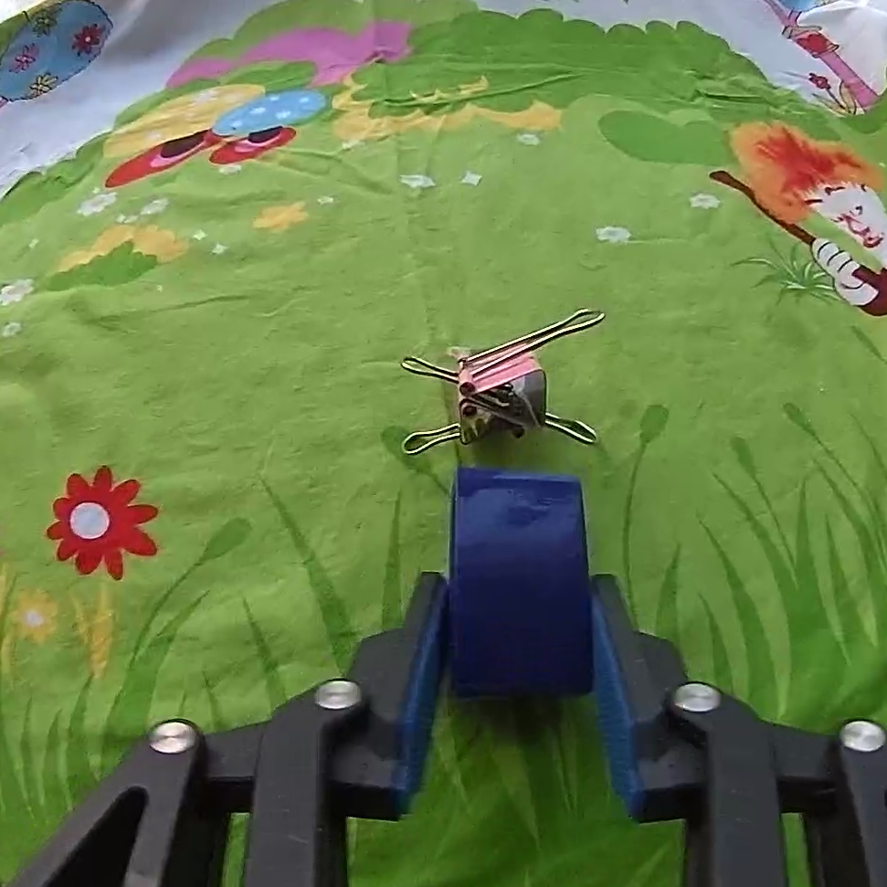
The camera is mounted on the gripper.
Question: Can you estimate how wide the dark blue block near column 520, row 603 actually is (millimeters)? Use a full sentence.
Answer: From the image, the width of the dark blue block near column 520, row 603 is estimated at 28 mm.

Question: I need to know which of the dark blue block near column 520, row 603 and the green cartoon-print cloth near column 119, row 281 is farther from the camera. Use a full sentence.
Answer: Comparing how far the dark blue block near column 520, row 603 and the green cartoon-print cloth near column 119, row 281 are from the camera, the farther is the green cartoon-print cloth.

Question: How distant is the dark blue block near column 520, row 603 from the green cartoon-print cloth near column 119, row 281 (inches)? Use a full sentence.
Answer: As the crow flies, the green cartoon-print cloth near column 119, row 281 to the dark blue block near column 520, row 603 is 7.1 in.

